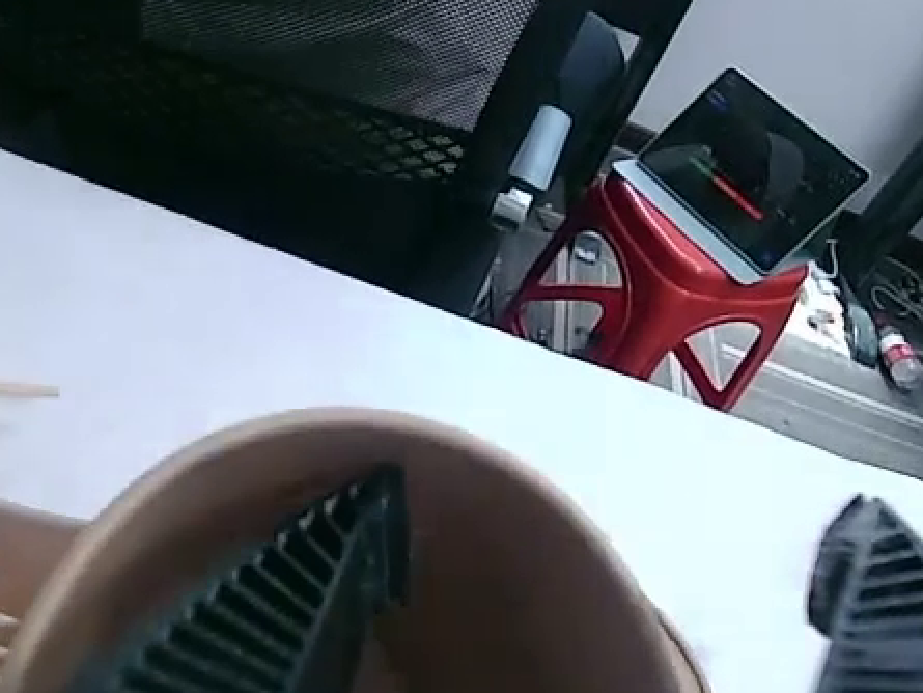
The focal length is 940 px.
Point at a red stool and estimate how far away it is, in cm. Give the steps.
Pixel: (677, 291)
Endpoints: (550, 245), (766, 355)
Size in pixels = √((766 - 550)² + (355 - 245)²) = 242 px
Physical size ≈ 29.6 cm
Depth = focal length × physical size / size in pixels = 940 × 29.6 / 242 = 115.0 cm
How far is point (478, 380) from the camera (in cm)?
45.2
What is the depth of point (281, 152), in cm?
73.5
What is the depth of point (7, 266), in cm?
41.6
